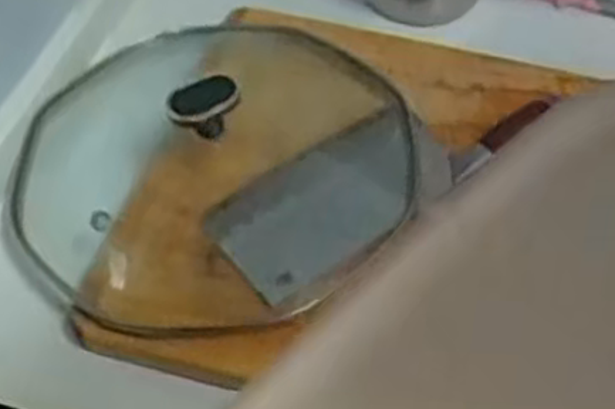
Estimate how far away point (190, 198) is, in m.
0.678
